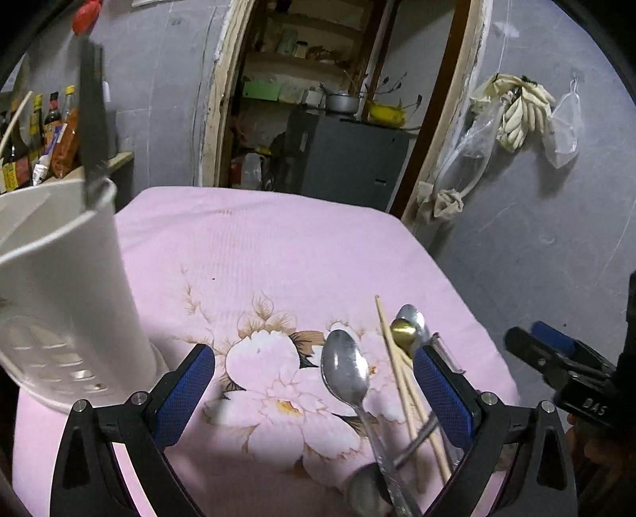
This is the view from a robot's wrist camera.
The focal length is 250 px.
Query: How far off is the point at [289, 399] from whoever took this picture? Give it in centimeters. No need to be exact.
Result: 15
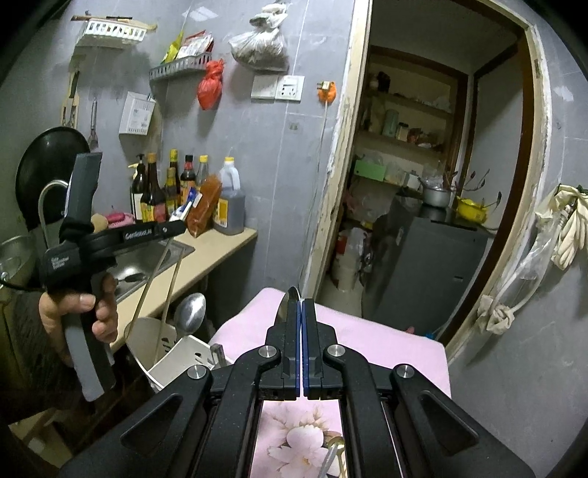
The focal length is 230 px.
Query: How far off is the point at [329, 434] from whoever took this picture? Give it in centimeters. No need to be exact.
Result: 24
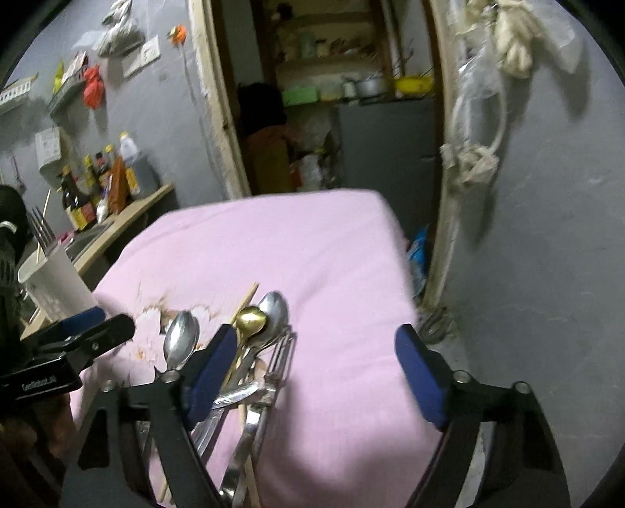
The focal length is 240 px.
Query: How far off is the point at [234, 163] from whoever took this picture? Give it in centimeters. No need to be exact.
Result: 69
